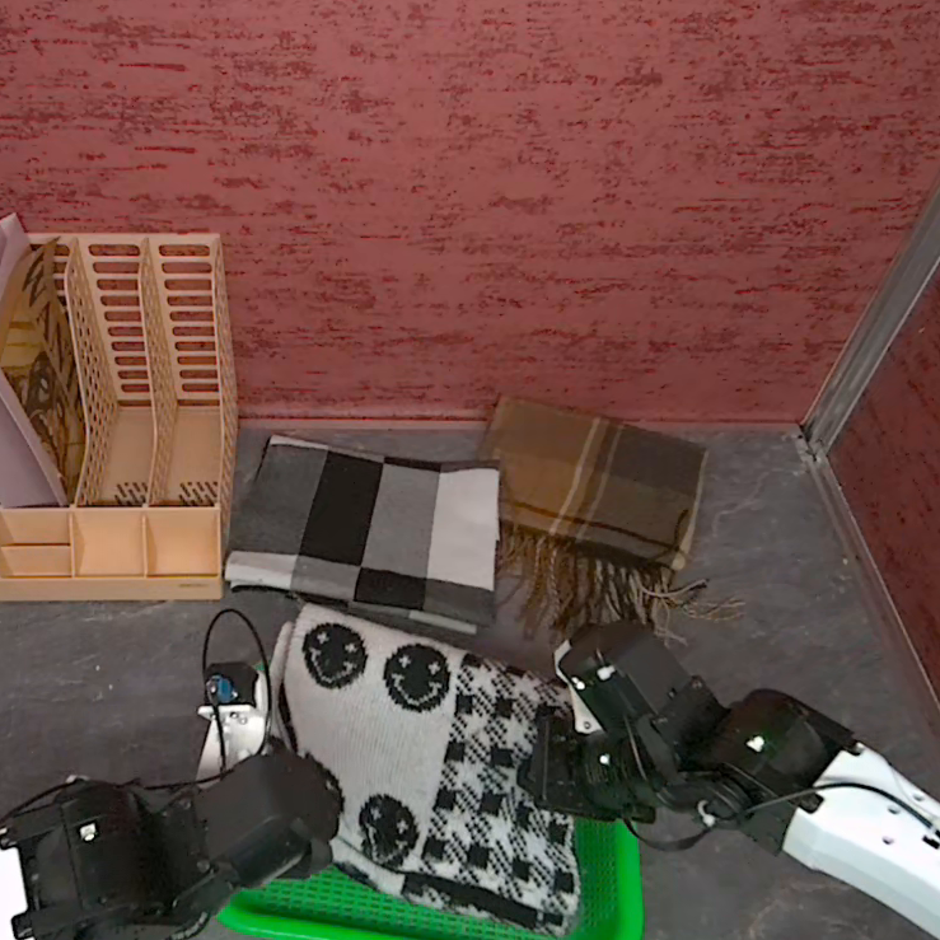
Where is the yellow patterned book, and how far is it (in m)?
(33, 355), 1.009 m
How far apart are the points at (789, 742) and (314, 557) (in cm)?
61.2
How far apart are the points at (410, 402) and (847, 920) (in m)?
0.759
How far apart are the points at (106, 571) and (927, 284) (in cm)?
99.1
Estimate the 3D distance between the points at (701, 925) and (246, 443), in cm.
74.2
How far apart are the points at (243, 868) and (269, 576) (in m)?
0.541
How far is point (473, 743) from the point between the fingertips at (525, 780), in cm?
5.2
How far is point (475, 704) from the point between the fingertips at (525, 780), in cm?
7.6
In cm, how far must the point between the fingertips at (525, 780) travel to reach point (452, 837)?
7.9
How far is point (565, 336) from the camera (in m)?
1.160
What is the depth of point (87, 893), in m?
0.468
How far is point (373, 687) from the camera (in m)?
0.840
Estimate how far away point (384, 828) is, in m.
0.773
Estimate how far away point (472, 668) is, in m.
0.823
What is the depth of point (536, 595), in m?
1.054
